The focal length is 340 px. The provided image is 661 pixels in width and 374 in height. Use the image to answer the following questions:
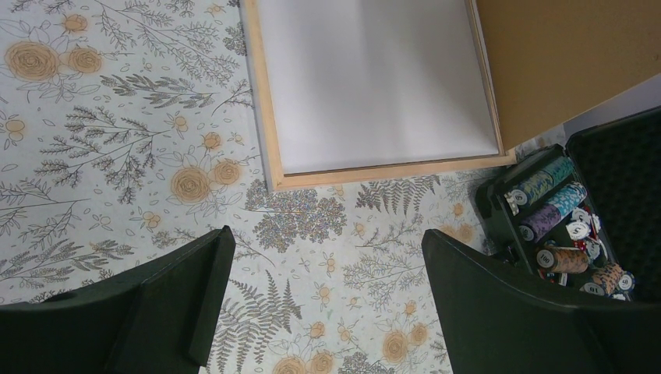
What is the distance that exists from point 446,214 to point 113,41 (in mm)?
478

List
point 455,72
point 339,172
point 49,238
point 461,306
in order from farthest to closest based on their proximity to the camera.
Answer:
point 455,72
point 339,172
point 49,238
point 461,306

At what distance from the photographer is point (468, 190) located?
1.776ft

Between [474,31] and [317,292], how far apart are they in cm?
53.5

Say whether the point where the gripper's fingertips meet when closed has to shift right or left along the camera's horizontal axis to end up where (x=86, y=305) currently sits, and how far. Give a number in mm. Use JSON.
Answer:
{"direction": "left", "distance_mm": 45}

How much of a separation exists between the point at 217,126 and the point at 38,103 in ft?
0.53

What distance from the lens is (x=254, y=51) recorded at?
400 millimetres

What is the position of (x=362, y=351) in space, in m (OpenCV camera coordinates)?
(0.038, 0.202, 0.418)

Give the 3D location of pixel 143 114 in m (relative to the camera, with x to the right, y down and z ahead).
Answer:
(-0.199, -0.079, 0.349)

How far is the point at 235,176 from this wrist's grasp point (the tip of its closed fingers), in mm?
259

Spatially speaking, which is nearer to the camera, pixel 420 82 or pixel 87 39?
pixel 87 39

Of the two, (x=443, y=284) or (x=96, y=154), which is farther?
(x=96, y=154)

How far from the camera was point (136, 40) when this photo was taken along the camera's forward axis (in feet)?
1.17

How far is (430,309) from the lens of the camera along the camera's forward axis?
18.64 inches

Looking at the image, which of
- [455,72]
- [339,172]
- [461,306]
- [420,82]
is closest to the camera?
[461,306]

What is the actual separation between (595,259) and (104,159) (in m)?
0.73

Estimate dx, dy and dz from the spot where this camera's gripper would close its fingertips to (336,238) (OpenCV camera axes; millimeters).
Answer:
(8, 42, 276)

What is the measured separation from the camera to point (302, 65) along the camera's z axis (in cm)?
44.2

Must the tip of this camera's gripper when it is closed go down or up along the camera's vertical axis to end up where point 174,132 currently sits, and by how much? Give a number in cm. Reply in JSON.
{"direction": "up", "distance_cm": 8.2}

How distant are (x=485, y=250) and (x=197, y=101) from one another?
47.4 centimetres

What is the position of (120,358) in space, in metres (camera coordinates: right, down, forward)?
(-0.045, 0.036, 0.071)

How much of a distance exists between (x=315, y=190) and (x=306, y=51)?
0.620 ft

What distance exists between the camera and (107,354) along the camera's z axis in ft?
0.22

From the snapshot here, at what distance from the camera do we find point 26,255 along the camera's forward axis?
29.1cm

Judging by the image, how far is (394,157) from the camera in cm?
48.6

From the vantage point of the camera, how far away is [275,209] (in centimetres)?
39.7

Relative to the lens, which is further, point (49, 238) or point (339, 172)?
point (339, 172)
